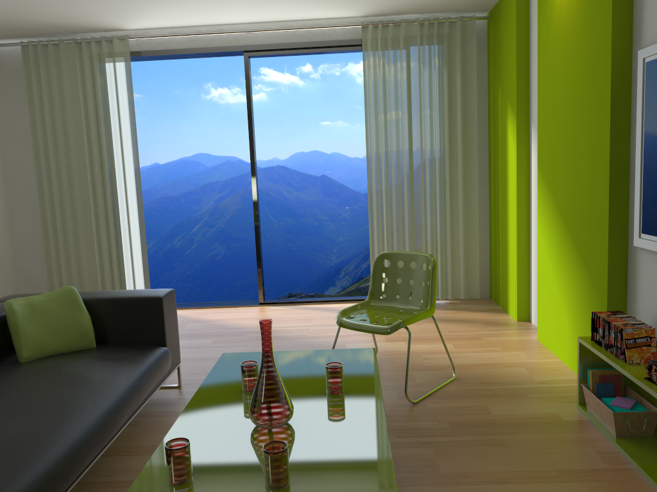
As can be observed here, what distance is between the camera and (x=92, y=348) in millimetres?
3109

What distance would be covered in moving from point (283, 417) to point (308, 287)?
32.2 ft

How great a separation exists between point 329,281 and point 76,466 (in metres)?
9.84

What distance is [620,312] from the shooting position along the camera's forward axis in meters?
2.79

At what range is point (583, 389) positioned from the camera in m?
2.87

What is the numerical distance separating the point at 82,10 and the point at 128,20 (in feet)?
1.40

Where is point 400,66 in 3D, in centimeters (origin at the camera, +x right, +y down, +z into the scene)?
(65, -162, 515)

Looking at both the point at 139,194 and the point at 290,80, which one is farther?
the point at 290,80

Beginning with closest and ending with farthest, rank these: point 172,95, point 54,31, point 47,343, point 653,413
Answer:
1. point 653,413
2. point 47,343
3. point 54,31
4. point 172,95

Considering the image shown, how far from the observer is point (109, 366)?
111 inches

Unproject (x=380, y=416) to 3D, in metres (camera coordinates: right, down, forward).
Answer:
(0.20, 0.64, 2.15)

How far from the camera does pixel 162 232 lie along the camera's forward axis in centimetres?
1117

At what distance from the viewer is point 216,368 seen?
110 inches

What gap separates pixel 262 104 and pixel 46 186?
21.5ft

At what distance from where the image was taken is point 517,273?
4569 mm

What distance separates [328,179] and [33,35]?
6952 mm

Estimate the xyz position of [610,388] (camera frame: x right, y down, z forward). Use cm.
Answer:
(139, 70, 281)

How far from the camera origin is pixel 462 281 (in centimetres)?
535

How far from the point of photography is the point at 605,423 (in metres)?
2.67

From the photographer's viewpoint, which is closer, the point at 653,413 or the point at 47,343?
the point at 653,413

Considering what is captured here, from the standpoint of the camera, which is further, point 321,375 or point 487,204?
point 487,204

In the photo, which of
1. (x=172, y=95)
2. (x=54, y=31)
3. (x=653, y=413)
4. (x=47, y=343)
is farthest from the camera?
(x=172, y=95)

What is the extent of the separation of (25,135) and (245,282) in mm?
6675
